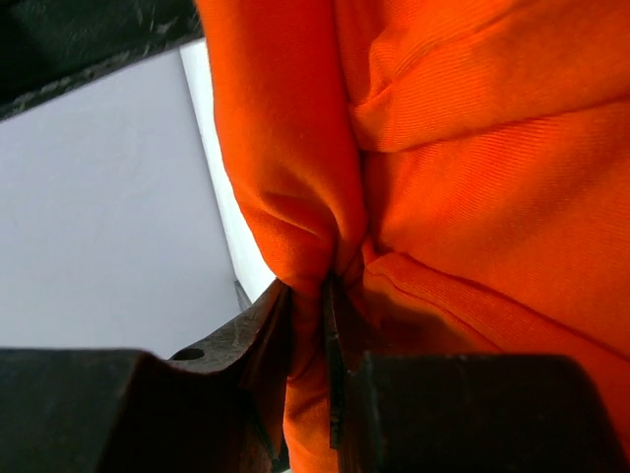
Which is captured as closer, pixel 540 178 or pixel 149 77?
pixel 540 178

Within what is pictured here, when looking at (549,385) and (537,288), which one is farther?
(537,288)

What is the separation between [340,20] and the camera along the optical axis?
0.322ft

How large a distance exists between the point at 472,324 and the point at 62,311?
0.629m

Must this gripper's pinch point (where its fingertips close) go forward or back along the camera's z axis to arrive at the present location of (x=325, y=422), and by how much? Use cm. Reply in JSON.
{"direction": "back", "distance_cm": 2.1}

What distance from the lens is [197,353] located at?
0.243 feet

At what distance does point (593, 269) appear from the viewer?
61mm

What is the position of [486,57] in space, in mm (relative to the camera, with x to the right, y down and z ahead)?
(28, -30, 65)

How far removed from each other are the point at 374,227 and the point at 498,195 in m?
0.049

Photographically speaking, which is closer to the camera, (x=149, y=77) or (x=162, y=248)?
(x=149, y=77)

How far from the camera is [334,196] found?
0.108m

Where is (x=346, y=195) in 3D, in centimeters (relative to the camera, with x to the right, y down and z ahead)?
(0.7, -1.1, 10.9)

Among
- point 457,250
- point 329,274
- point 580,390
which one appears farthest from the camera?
point 329,274

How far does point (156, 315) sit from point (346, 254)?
1.867 feet

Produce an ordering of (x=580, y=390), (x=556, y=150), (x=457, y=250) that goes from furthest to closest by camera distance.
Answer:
(x=457, y=250)
(x=556, y=150)
(x=580, y=390)

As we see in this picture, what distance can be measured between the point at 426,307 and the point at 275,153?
0.181ft

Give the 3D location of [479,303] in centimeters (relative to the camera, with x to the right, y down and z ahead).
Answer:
(3.4, 1.5, 8.2)

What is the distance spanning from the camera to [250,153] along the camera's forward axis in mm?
103

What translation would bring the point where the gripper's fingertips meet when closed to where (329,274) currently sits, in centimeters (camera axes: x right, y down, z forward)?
(0.7, -0.5, -2.0)

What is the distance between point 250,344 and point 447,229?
50 millimetres

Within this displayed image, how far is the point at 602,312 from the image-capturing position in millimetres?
61

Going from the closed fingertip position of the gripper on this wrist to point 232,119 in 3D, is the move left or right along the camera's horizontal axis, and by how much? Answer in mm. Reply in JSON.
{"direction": "left", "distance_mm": 19}

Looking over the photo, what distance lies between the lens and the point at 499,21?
62mm

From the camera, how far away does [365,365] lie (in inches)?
1.38

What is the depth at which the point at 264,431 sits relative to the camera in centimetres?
7.8

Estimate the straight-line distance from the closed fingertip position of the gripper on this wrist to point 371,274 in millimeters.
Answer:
40
